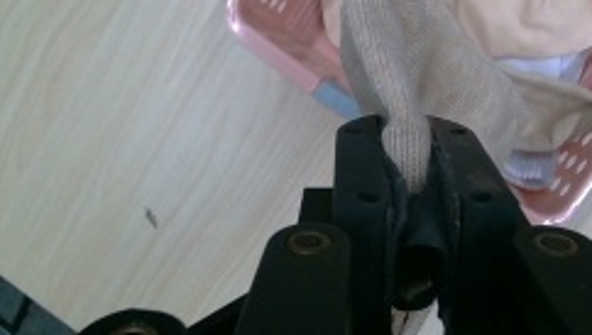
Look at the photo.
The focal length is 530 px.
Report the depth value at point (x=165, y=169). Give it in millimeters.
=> 398 millimeters
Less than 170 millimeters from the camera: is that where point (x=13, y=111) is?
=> nope
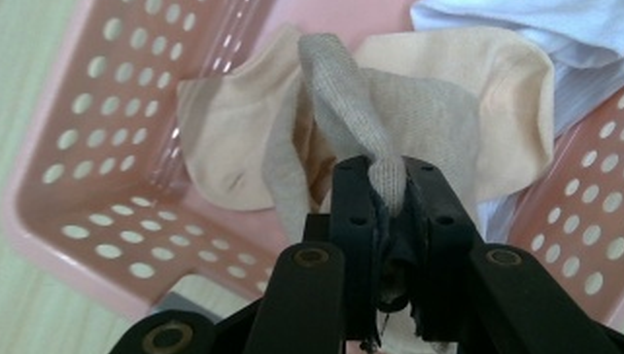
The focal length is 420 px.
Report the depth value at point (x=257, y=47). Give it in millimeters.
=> 218 millimeters
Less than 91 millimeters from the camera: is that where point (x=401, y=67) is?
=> nope
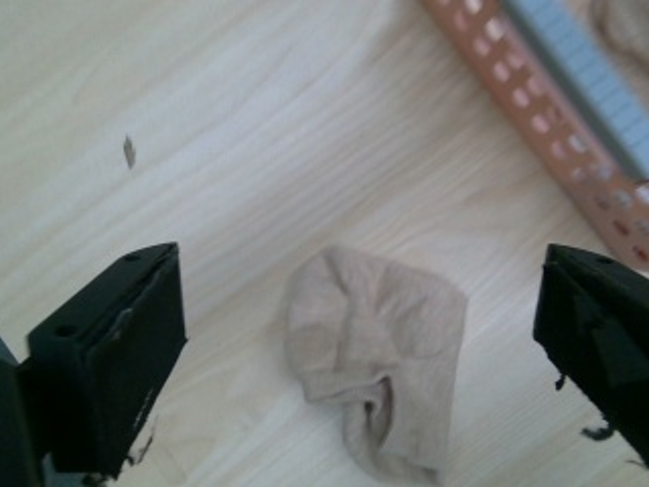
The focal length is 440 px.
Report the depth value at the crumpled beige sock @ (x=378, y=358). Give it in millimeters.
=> 225 millimeters
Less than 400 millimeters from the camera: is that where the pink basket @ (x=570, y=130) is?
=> yep
